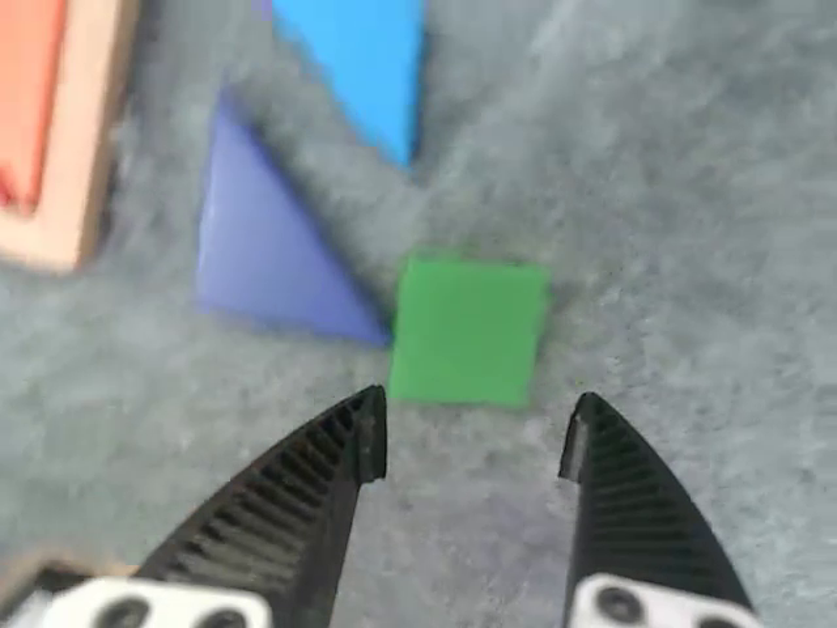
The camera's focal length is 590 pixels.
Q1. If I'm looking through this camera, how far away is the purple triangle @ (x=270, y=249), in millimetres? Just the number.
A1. 135

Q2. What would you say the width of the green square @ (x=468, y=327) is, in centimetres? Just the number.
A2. 4

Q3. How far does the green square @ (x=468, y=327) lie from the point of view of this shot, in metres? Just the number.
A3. 0.14

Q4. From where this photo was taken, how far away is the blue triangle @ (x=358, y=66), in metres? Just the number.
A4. 0.13

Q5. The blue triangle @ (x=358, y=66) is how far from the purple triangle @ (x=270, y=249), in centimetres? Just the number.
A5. 4

